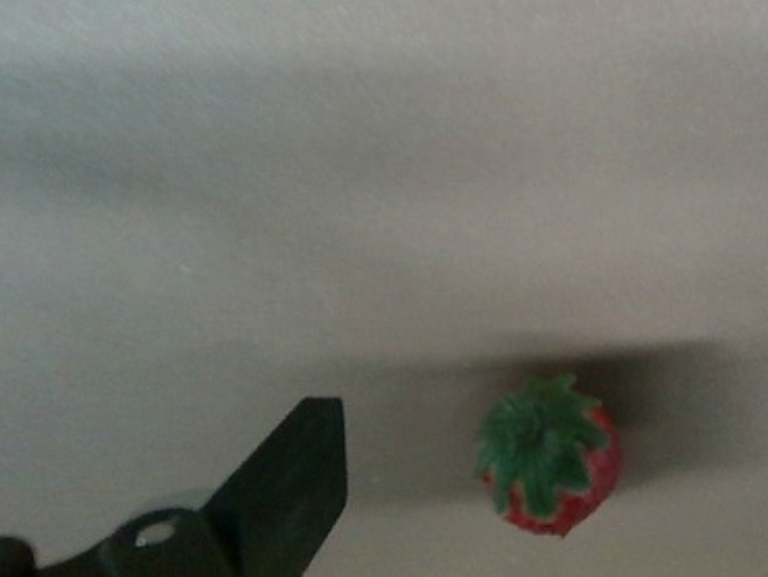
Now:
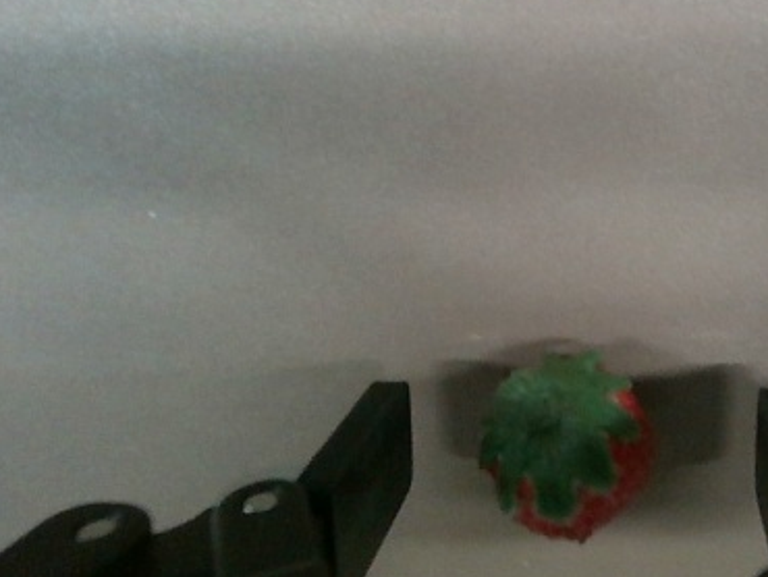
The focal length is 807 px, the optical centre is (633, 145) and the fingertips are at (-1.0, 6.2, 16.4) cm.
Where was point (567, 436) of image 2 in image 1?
[549, 448]
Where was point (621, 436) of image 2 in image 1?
[595, 446]
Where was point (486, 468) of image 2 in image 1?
[481, 476]
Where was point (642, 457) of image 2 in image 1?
[614, 458]
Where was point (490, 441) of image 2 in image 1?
[484, 453]
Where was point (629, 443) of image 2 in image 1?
[602, 450]
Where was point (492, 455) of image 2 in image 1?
[486, 465]
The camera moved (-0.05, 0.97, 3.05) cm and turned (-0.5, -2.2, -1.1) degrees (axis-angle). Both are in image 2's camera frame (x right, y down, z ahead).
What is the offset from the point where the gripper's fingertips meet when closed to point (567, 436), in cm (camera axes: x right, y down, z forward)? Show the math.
Match in image 1: (549, 448)
Lens distortion: small, but the shift is too small to rely on once the turn is undone
Depth by eye: about 14.2 cm
Right of the camera = (x - centre x) * depth / focal length = (567 - 633) * 14.2 / 807 = -1.2 cm
Down from the camera = (y - centre y) * depth / focal length = (436 - 145) * 14.2 / 807 = 5.1 cm
Offset = (right, down, depth) - fingertips = (-1.2, 5.1, 14.2) - (-1.0, 6.2, 16.4) = (-0.2, -1.1, -2.2) cm
Is that point where the fingertips would close? maybe
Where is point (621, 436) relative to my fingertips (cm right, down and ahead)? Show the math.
Match in image 1: (595, 446)
Lens distortion: small
With the camera's turn undone = (595, 446) rotated by (0.5, 2.2, 1.1) degrees = (620, 437)
Parallax in x = 620 - 621 = -1 px, too small to triangulate
Depth by eye: about 14.4 cm
Right of the camera = (x - centre x) * depth / focal length = (621 - 633) * 14.4 / 807 = -0.2 cm
Down from the camera = (y - centre y) * depth / focal length = (436 - 145) * 14.4 / 807 = 5.2 cm
Offset = (right, down, depth) - fingertips = (-0.2, 5.2, 14.4) - (-1.0, 6.2, 16.4) = (0.8, -1.0, -2.0) cm
Is that point where the fingertips would close? maybe
